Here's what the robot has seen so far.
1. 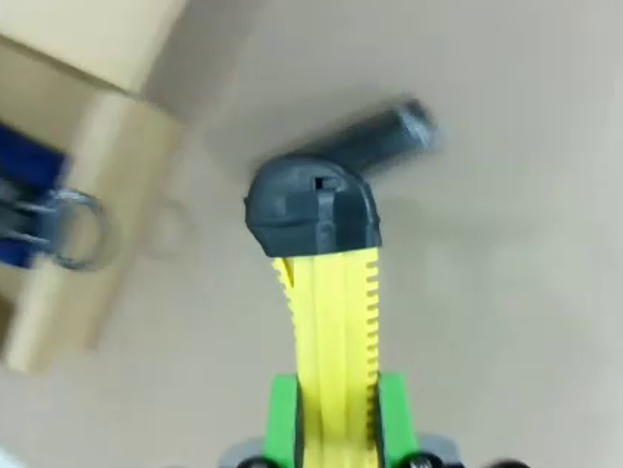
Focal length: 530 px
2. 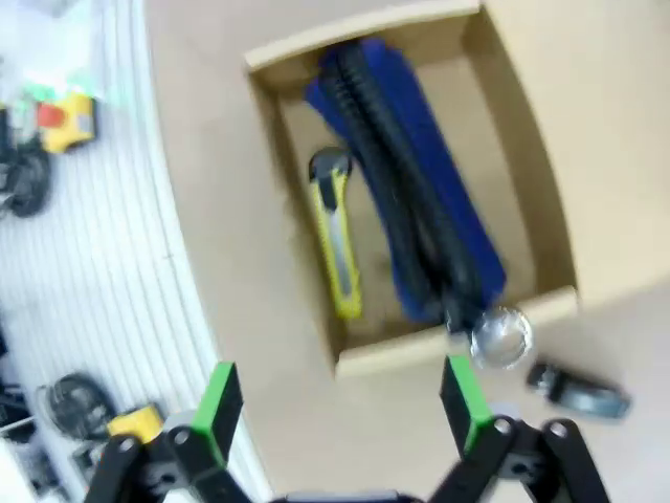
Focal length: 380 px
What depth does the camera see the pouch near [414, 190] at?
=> 21.8 centimeters
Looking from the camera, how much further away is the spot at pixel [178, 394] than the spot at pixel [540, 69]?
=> 29.6 centimeters
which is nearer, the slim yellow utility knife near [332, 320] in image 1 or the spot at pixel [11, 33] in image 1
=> the slim yellow utility knife near [332, 320] in image 1
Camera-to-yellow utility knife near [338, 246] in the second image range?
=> 32.6 centimeters
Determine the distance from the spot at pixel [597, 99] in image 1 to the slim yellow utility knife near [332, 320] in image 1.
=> 30.2 centimeters
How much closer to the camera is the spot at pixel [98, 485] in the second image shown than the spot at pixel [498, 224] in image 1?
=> 27.0 centimeters
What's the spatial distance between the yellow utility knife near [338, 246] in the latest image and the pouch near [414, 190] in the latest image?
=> 12.1 centimeters
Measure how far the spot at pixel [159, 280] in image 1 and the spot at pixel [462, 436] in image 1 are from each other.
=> 24.1 centimeters
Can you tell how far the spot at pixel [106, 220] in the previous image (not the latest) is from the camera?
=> 31.7 centimeters
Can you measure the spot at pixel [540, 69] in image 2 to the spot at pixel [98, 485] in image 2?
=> 31.6 centimeters
